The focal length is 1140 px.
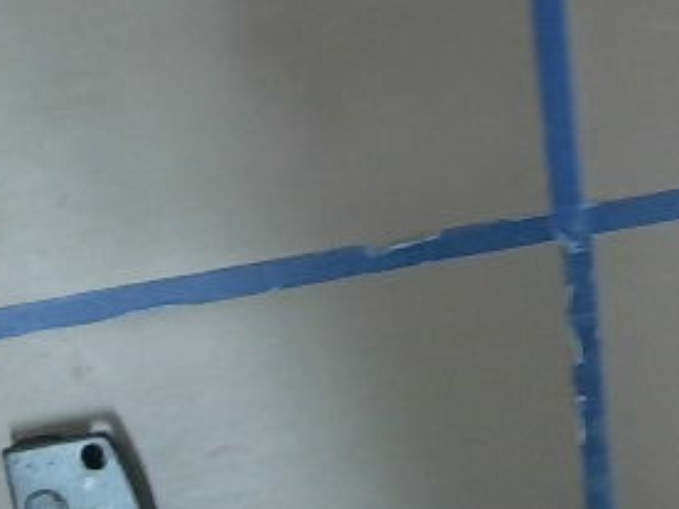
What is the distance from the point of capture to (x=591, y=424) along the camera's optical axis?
376 millimetres

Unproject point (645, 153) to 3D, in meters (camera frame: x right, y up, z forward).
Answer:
(0.093, 0.031, 0.350)

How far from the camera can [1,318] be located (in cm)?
35.0

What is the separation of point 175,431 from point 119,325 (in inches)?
1.57

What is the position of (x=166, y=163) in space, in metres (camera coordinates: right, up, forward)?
(-0.052, 0.027, 0.340)

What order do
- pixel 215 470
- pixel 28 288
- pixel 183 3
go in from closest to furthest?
pixel 183 3, pixel 28 288, pixel 215 470

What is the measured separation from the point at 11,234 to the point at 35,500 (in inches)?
3.35

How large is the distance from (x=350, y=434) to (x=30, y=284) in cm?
11.2

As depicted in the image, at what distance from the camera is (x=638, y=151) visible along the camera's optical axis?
35.0cm

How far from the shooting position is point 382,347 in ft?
1.189

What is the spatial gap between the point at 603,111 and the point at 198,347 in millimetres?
144

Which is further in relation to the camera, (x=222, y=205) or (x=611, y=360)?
(x=611, y=360)

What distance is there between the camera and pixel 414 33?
0.334 meters

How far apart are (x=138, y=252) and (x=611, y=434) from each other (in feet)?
0.536

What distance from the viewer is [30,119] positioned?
0.333 m

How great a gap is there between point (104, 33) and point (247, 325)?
100 mm

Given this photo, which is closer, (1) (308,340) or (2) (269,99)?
(2) (269,99)

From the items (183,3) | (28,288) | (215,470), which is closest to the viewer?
(183,3)

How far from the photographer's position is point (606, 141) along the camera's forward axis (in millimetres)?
348

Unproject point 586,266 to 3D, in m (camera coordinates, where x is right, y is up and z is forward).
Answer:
(0.077, -0.004, 0.359)

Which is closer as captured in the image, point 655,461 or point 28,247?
point 28,247

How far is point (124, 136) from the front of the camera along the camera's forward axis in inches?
13.25

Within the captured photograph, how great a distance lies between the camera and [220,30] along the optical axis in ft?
1.082
